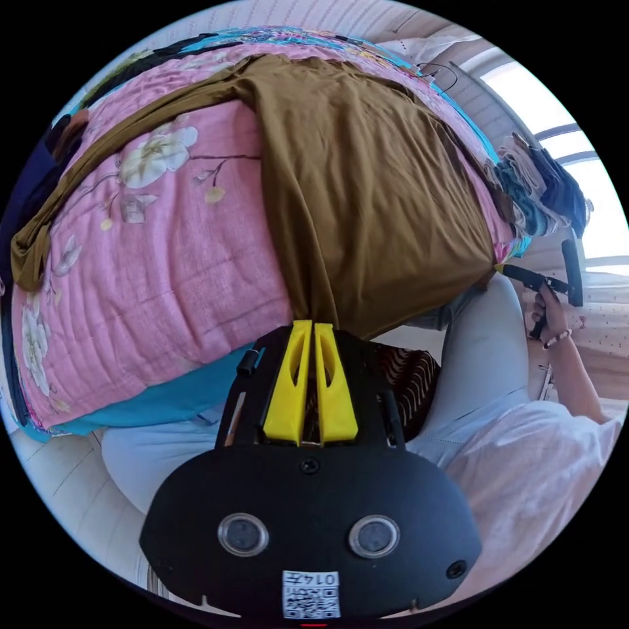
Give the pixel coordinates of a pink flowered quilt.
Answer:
(151, 276)

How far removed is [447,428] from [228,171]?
0.45 meters

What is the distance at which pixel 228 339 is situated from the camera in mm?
162

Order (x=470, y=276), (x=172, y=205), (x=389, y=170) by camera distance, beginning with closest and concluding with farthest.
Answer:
1. (x=172, y=205)
2. (x=389, y=170)
3. (x=470, y=276)

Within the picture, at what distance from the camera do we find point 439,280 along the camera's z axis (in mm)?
231

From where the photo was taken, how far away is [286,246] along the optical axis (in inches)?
6.14

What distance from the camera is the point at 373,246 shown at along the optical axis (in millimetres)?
182

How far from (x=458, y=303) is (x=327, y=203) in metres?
0.42

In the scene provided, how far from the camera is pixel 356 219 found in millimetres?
172

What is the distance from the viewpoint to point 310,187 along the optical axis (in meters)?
0.15

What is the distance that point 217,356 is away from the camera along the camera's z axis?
0.537ft

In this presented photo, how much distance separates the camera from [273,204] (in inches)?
5.84

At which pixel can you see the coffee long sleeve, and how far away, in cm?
(367, 177), 17.5 cm

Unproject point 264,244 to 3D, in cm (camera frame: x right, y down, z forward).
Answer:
(-4.7, -6.9, 15.4)

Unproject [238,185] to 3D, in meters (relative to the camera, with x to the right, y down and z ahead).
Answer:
(-0.076, -0.133, 0.142)

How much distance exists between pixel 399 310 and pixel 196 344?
235 mm

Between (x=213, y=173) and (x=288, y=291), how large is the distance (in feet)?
0.49

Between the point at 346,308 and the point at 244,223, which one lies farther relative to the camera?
the point at 346,308

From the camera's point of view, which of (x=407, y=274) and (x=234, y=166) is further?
(x=407, y=274)
